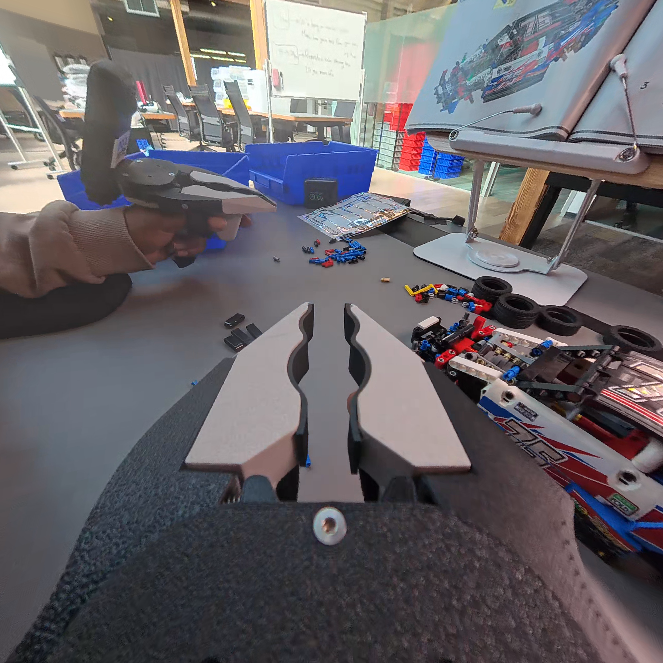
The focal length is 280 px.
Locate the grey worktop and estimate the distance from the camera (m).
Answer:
(107, 394), 0.229 m

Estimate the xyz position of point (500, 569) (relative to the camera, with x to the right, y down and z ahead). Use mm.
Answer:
(27, 38, 45)

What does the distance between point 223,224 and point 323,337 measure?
18.0cm

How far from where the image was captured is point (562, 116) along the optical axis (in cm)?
28.9

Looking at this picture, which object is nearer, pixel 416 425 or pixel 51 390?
pixel 416 425

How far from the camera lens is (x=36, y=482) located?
176mm

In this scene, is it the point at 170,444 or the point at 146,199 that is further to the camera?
the point at 146,199

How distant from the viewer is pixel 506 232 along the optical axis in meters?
2.344

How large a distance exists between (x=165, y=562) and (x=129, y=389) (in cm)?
23.8

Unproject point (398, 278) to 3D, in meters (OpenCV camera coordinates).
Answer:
(0.097, -0.076, 0.401)

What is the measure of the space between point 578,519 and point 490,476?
0.554 feet

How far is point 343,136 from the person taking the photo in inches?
140.43

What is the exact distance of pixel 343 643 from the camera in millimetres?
38

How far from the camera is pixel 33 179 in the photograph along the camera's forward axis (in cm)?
342.7

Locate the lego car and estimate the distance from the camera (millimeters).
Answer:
[559,405], 179 millimeters

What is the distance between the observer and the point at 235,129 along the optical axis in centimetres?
405.5

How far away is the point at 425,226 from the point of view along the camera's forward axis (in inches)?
23.15

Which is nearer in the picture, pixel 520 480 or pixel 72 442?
pixel 520 480

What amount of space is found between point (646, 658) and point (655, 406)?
0.378 ft
